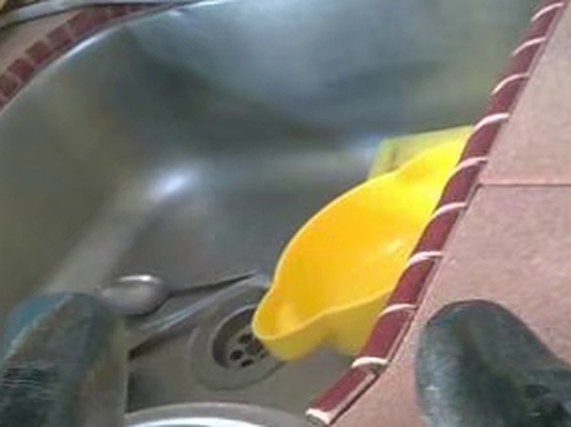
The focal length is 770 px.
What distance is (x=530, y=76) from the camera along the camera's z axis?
0.263 meters

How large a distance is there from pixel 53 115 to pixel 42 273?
12.0 cm

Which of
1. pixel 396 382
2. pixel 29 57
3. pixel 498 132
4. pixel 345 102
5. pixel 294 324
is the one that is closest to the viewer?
pixel 396 382

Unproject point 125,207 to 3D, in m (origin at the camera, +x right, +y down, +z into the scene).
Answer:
(-0.130, -0.004, 0.610)

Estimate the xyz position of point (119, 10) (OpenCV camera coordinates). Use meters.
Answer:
(-0.121, -0.146, 0.557)

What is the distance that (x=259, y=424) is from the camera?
15.7 cm

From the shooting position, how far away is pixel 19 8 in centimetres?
63.6

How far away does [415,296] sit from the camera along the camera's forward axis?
0.212 m

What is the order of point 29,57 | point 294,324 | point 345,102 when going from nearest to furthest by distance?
point 294,324
point 345,102
point 29,57

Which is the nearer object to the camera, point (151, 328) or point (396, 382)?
point (396, 382)

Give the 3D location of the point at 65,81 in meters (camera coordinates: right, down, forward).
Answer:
(-0.167, -0.099, 0.572)

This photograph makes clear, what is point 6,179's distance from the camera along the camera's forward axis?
549 millimetres

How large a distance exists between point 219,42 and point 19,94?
0.162m

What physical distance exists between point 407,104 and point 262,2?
4.19 inches

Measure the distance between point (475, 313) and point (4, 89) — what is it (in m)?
0.526

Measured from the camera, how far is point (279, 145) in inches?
21.92

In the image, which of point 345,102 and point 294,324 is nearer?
point 294,324

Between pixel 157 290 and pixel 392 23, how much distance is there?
9.69 inches

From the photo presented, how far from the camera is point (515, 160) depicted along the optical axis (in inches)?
9.24

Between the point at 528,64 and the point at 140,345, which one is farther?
the point at 140,345

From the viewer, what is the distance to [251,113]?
549 mm

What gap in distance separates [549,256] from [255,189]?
1.272 ft

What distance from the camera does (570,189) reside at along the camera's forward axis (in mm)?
215
